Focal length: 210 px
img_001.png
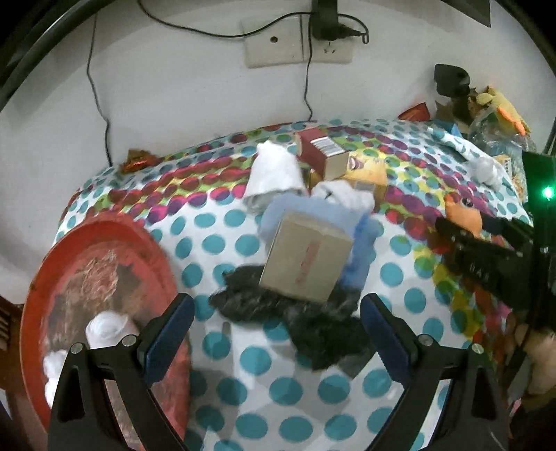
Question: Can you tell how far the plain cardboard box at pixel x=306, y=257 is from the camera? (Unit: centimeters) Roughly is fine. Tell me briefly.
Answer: 12 cm.

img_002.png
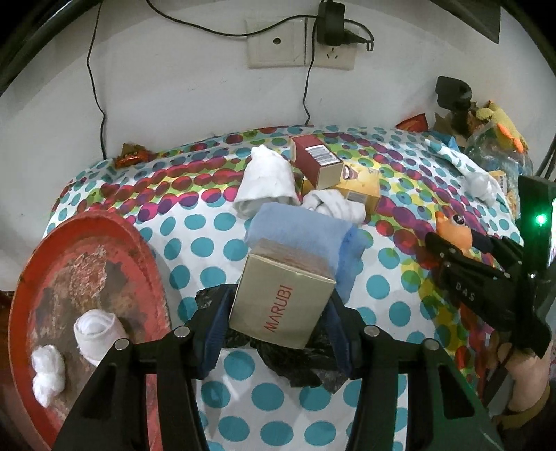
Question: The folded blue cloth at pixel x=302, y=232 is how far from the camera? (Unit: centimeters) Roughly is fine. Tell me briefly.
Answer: It's roughly 16 cm from the lens.

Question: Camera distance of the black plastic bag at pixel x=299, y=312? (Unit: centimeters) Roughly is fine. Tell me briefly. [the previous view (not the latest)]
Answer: 13 cm or so.

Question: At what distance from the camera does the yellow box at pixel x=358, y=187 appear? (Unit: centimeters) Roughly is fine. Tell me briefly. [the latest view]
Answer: It's about 21 cm away.

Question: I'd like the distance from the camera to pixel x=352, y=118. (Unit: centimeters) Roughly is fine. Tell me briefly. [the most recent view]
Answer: Estimated at 35 cm.

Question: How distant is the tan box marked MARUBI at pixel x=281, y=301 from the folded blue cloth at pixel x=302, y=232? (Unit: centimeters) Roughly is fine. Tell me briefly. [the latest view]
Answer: I get 7 cm.

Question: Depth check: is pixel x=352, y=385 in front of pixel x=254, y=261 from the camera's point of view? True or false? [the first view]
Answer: True

